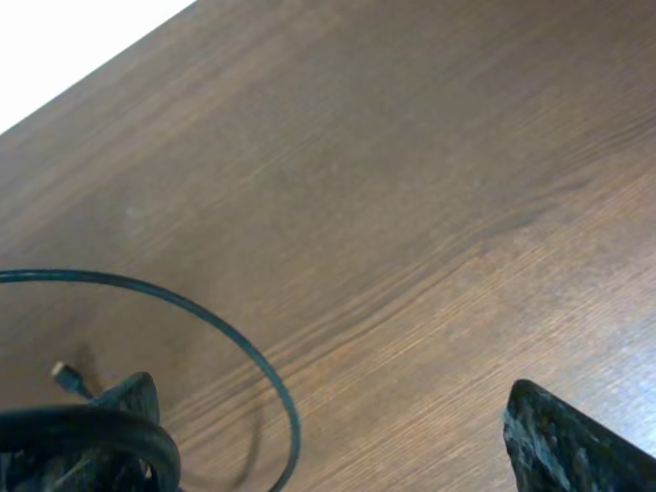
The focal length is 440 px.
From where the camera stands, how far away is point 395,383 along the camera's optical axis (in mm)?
327

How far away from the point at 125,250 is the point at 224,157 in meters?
0.128

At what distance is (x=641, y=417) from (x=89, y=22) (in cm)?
59.9

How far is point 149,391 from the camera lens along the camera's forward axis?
92 millimetres

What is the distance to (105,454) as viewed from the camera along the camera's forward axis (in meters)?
0.073

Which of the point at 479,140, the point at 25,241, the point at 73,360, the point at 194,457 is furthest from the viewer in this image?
the point at 25,241

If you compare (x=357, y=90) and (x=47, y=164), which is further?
(x=47, y=164)

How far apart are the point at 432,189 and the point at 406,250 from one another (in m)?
0.057

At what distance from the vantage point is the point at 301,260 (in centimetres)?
37.5

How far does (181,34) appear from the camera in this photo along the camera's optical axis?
49.1 centimetres

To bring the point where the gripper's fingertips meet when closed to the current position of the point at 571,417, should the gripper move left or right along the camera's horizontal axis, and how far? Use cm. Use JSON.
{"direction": "right", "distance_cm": 4.0}

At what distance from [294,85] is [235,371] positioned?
0.891 ft

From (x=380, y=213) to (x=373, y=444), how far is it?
17.8cm

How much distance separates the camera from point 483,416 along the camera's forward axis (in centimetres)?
30.7

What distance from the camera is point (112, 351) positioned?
38.9 centimetres

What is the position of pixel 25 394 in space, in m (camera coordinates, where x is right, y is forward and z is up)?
(-0.269, 0.396, -0.132)

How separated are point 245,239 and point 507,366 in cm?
23.5

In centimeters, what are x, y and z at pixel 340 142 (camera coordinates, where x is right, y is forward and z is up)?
(1.2, 40.2, 9.3)

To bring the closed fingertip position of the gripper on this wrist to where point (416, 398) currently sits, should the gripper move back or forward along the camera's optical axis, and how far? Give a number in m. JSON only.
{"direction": "forward", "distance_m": 0.226}

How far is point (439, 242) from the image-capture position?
0.352 meters

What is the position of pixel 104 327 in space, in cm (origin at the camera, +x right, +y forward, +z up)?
(-20.0, 39.9, -7.3)

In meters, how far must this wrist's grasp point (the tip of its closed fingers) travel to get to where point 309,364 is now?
0.259

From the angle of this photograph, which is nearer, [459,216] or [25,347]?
[459,216]

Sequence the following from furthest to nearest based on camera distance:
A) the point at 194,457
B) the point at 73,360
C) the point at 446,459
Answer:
the point at 73,360
the point at 194,457
the point at 446,459

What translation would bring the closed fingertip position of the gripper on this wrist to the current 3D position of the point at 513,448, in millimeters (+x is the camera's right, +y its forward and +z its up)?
(37, -3, -8)

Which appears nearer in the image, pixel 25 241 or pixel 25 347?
pixel 25 347

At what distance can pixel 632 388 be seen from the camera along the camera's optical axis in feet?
0.956
